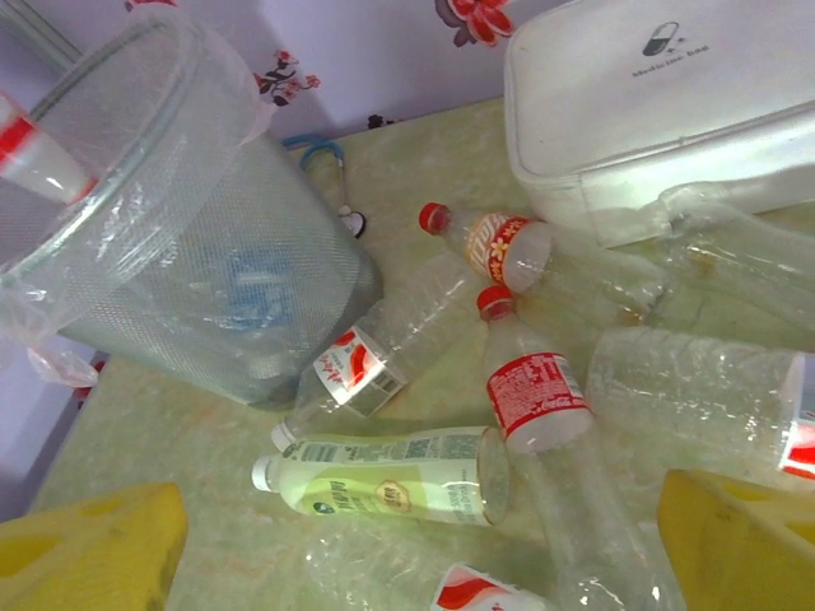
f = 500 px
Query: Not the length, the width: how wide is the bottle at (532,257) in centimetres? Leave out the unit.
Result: 5.8
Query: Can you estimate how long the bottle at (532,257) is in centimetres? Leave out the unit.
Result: 23.0
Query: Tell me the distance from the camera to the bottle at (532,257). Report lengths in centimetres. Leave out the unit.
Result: 40.5
